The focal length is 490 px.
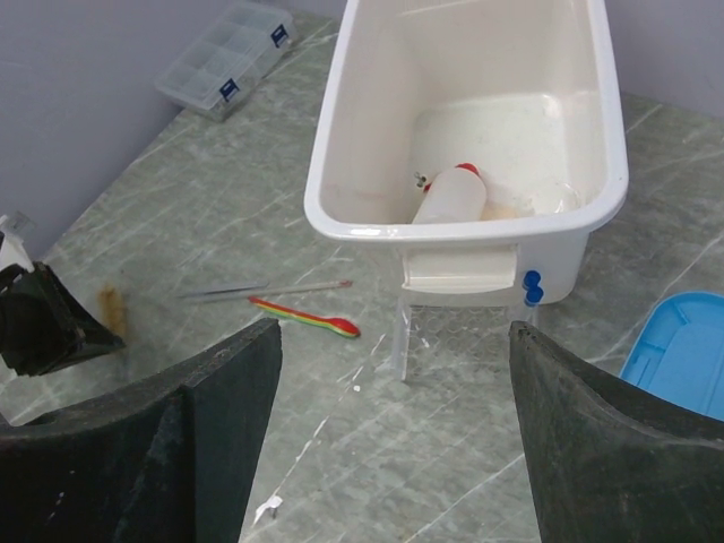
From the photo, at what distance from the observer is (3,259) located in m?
0.489

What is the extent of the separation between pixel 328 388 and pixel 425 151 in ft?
0.995

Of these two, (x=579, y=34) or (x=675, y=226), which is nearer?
(x=579, y=34)

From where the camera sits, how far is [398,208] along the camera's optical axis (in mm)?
550

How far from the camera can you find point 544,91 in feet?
1.878

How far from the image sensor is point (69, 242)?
72.8 centimetres

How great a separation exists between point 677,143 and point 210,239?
56.0 cm

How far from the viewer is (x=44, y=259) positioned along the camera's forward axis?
0.728m

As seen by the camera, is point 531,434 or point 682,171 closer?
point 531,434

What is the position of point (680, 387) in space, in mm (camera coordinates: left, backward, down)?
(-264, -381, 96)

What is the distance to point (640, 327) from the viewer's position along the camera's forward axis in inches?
16.71

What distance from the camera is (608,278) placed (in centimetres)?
45.5

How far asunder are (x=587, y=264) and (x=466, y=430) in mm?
201

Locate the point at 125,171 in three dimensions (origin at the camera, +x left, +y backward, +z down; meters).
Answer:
(0.349, -0.763, -0.149)

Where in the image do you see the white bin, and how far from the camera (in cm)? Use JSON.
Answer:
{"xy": [466, 233], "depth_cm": 32.3}

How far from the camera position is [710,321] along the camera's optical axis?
400mm

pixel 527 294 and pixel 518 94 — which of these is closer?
pixel 527 294

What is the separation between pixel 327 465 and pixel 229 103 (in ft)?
1.737
